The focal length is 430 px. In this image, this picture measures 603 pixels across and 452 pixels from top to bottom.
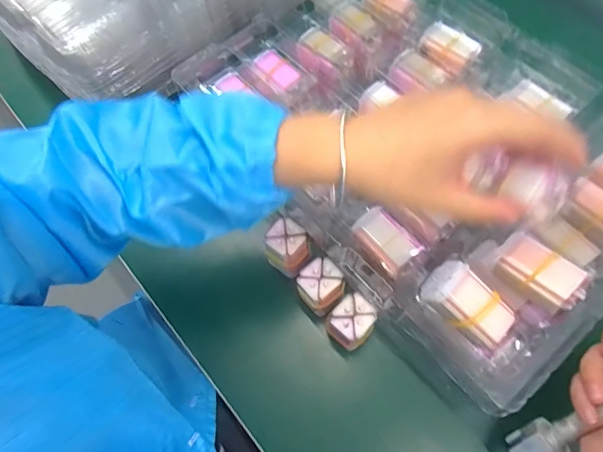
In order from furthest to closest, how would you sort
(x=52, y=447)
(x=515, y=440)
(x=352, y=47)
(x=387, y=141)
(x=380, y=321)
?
(x=352, y=47) → (x=380, y=321) → (x=515, y=440) → (x=387, y=141) → (x=52, y=447)

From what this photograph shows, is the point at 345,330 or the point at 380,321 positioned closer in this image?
the point at 345,330

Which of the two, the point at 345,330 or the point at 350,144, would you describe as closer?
the point at 350,144

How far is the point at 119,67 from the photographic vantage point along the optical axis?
435mm

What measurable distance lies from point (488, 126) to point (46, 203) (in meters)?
0.25

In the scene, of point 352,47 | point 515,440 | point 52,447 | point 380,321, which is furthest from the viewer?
point 352,47

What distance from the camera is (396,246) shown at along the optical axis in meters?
0.36

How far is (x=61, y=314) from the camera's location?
10.23 inches

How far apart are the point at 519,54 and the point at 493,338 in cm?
28.8

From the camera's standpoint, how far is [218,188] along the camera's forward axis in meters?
0.27

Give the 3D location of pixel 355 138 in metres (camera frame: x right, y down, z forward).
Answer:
(0.033, -0.053, 0.259)

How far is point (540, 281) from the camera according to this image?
11.78 inches

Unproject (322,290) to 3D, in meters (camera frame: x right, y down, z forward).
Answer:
(0.018, 0.055, 0.357)

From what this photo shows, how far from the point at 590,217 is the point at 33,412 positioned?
0.41m

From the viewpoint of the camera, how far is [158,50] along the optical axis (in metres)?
0.45

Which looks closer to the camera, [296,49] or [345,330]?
[345,330]

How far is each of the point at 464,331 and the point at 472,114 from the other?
6.88 inches

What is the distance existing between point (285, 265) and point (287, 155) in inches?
6.19

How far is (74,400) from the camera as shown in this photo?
217 millimetres

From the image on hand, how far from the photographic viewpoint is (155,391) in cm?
27.1

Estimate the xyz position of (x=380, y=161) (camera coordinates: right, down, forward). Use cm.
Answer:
(4.8, -3.9, 25.7)

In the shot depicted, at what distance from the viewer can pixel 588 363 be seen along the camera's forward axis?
298 millimetres

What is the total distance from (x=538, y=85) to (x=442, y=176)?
0.821 ft
